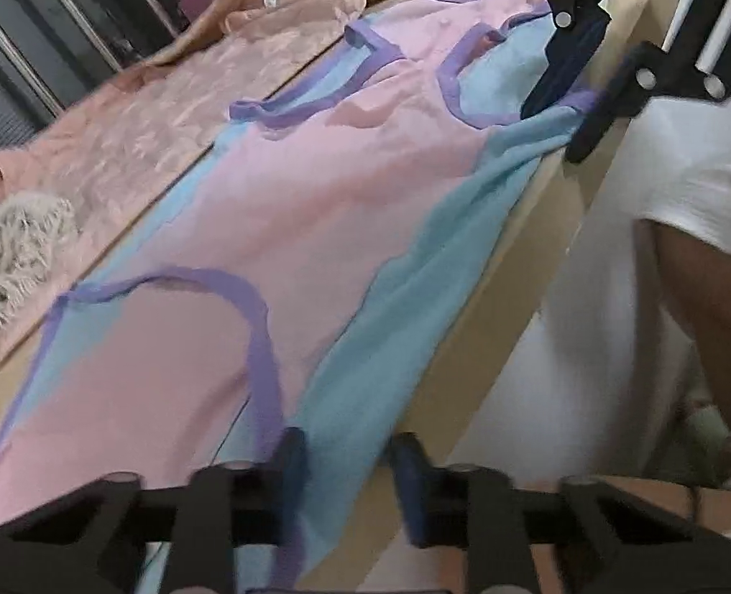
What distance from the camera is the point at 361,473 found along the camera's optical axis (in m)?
0.150

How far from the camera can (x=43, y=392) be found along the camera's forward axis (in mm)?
276

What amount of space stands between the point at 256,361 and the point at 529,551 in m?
0.154

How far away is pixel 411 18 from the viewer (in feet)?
1.288

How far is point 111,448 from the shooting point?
21.6cm

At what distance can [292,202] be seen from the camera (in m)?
0.276

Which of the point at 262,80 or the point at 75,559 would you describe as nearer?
the point at 75,559

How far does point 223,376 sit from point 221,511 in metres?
0.136

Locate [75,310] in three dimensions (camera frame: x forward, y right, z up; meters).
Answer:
(0.326, -0.196, -0.008)

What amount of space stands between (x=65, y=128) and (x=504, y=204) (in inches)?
32.43

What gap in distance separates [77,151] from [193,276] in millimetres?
606

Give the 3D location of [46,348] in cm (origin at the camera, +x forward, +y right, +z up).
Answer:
(31.2, -21.2, -3.3)

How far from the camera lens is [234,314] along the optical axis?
236 millimetres

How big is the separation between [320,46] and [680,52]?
0.372m

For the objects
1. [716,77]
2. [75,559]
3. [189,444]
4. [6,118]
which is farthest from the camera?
[6,118]

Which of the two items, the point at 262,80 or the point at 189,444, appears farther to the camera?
the point at 262,80

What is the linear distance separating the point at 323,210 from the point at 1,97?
0.821m

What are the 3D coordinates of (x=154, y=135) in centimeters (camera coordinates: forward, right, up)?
(53.5, -22.7, 17.7)

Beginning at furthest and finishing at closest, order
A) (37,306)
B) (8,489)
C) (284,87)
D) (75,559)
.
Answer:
1. (284,87)
2. (37,306)
3. (8,489)
4. (75,559)

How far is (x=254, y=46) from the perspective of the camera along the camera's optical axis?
1.916ft

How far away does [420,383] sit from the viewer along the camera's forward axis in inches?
6.61

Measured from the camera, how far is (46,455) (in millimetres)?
234

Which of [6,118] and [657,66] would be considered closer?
[657,66]
